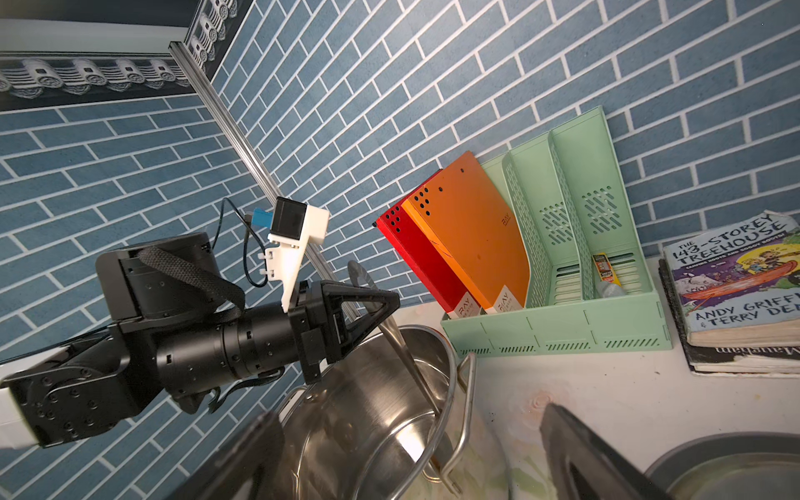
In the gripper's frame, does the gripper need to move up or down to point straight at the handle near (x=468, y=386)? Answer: down
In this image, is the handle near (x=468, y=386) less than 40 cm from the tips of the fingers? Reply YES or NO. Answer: YES
